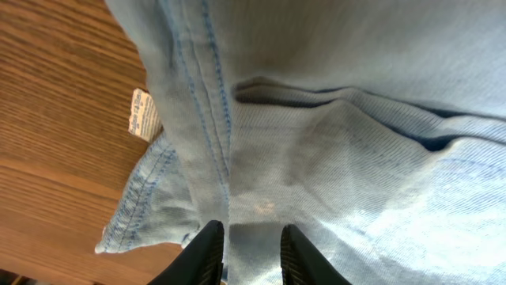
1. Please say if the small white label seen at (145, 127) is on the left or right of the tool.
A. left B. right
A
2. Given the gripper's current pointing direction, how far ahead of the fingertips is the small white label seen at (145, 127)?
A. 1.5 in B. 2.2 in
A
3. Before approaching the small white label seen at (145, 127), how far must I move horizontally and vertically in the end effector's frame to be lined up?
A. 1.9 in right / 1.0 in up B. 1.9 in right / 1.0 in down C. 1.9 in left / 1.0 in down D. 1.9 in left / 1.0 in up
D
